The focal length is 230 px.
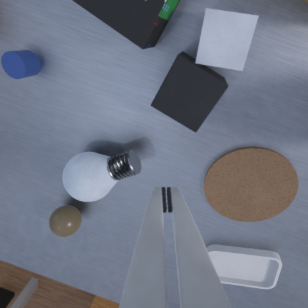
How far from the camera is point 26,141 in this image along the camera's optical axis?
0.911 ft

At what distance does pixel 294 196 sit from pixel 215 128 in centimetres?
11.3

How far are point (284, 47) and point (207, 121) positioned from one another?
0.09m

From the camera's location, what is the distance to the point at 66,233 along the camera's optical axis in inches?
11.20

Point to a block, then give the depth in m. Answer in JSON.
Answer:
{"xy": [189, 92], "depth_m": 0.171}

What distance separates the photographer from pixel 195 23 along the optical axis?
0.614 feet

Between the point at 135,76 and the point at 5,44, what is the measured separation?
134 millimetres

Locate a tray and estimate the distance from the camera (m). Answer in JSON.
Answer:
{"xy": [246, 265], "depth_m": 0.297}

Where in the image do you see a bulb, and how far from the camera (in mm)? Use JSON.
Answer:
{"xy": [97, 174], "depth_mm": 224}

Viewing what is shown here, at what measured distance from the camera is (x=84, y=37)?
0.21 meters

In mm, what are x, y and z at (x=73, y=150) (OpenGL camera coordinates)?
(-95, 4, -271)

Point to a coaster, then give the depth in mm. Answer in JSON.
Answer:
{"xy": [251, 184], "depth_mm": 240}

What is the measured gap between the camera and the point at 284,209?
9.68 inches

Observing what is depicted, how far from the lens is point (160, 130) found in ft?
0.78

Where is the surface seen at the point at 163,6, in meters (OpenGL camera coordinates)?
(0.006, 0.096, -0.147)

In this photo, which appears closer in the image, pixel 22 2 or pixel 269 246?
pixel 22 2

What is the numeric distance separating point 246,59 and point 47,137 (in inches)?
8.91

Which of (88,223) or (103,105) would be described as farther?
(88,223)

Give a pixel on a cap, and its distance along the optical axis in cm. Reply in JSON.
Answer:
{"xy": [20, 63], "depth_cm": 21.0}

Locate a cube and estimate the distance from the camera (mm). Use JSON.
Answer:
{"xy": [226, 38], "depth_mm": 157}

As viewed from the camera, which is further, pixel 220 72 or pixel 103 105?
pixel 103 105

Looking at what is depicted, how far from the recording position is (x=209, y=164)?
0.24 metres

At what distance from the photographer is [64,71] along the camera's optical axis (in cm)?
22.9
